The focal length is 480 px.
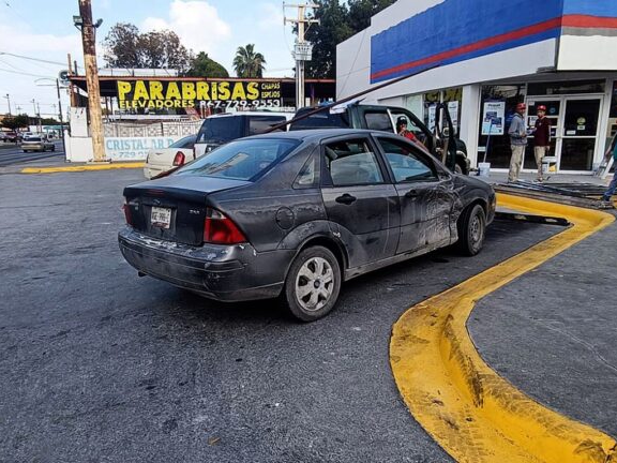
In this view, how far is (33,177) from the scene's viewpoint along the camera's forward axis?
1783cm

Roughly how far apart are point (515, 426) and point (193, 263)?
7.57 feet

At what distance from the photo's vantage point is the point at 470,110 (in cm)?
1530

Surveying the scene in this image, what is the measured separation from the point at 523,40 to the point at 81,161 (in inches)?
845

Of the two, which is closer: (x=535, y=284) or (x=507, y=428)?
(x=507, y=428)

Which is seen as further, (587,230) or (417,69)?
(417,69)

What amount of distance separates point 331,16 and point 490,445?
4958cm

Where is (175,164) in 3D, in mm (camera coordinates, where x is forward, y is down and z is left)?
(10767, -1509, 3005)

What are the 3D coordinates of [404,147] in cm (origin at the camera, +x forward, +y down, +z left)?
(507, -89, -101)

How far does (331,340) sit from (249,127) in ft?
24.0

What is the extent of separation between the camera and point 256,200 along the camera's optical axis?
3570 millimetres

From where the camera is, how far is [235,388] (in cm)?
295

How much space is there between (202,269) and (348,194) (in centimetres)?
144

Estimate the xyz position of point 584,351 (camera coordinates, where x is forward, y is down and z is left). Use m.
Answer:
(3.08, 0.77, -1.77)

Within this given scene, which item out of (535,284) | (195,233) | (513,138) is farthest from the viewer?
(513,138)

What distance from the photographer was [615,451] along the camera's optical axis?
2128 millimetres

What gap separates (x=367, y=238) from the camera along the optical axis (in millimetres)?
4288

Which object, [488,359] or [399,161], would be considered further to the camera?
[399,161]

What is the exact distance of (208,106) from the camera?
117ft

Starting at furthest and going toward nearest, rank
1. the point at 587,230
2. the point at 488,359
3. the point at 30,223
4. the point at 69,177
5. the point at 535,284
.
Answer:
the point at 69,177
the point at 30,223
the point at 587,230
the point at 535,284
the point at 488,359

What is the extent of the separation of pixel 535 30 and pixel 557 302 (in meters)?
11.1

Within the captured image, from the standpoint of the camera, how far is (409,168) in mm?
4954

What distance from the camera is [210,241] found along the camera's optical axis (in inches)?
138
